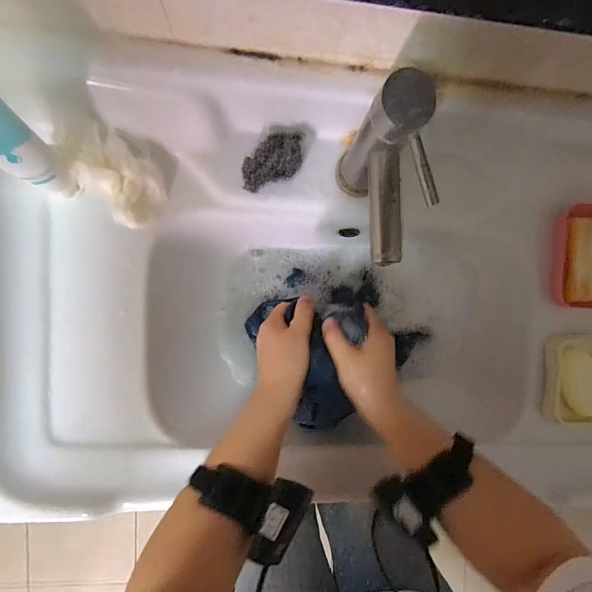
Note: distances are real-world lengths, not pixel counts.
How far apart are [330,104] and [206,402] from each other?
1.302ft

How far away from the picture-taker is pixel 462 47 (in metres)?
0.391

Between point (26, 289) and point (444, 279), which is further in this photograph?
point (444, 279)

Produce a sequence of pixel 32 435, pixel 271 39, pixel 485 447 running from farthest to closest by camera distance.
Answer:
pixel 485 447 → pixel 32 435 → pixel 271 39

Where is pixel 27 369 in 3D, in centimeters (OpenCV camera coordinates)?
(-29.6, 8.8, 44.3)

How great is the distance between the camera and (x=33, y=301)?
0.451 meters

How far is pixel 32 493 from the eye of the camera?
41.7 cm

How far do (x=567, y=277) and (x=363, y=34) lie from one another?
1.223 feet

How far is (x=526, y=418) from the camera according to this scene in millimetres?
483

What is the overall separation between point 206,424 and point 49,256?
0.272 meters

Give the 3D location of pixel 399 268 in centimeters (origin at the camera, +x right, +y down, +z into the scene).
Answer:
(15.6, -3.5, 56.4)

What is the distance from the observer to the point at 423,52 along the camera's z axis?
39.1cm

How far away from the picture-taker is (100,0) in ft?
1.190

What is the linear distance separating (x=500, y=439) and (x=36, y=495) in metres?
0.577

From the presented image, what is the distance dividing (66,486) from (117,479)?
5.3 centimetres

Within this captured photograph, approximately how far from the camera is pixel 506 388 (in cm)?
50.3

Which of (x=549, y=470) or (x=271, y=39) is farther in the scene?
(x=549, y=470)

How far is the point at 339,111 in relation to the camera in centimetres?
45.3

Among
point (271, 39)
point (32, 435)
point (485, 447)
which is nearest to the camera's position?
point (271, 39)

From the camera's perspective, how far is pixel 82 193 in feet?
1.501

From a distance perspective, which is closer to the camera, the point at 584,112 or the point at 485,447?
the point at 584,112

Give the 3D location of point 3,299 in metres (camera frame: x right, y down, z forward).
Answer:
(-0.308, 0.010, 0.435)

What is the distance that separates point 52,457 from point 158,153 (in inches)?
14.31
